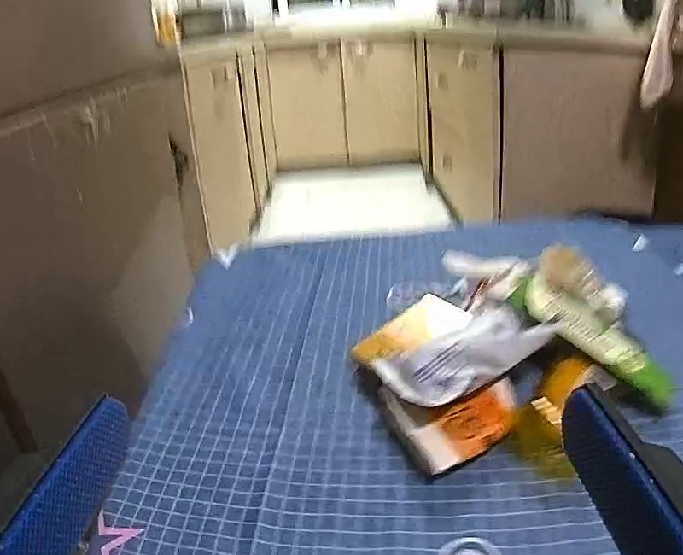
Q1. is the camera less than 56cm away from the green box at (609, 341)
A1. Yes

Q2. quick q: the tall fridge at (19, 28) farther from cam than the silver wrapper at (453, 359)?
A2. Yes

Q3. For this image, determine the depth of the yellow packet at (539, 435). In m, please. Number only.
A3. 0.339

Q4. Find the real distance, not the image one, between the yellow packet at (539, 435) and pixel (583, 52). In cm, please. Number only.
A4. 119.9

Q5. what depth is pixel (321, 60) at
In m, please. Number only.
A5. 2.587

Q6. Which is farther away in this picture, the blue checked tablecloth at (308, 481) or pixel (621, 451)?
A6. blue checked tablecloth at (308, 481)

